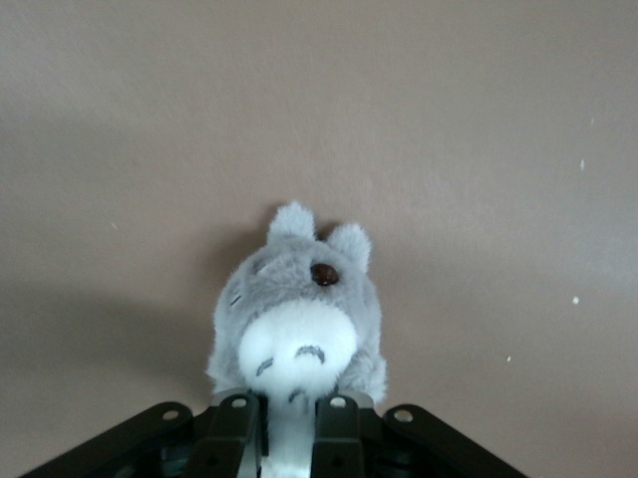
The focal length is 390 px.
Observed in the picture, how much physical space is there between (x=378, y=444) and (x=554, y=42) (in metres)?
0.22

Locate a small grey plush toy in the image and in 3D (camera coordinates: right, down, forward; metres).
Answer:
(299, 299), at (-0.008, 0.020, 0.135)

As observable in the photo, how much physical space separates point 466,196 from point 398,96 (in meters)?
0.07

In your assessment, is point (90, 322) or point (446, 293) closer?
point (90, 322)

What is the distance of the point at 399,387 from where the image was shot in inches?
8.59

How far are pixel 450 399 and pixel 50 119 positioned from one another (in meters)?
0.25

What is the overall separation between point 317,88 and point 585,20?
0.509 ft

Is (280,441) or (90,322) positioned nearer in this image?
(280,441)

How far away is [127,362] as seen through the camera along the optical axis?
175mm

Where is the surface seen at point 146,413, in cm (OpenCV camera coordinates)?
(-5.1, 5.0, 11.2)

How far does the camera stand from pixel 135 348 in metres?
0.17

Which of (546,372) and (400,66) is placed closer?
(400,66)

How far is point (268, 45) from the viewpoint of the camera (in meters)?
0.17

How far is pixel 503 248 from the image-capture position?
0.721 ft

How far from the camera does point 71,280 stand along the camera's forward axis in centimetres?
16.3

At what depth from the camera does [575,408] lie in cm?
26.1

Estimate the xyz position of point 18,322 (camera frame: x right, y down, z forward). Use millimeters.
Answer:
(-127, 33, 160)

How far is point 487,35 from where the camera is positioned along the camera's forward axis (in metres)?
0.19
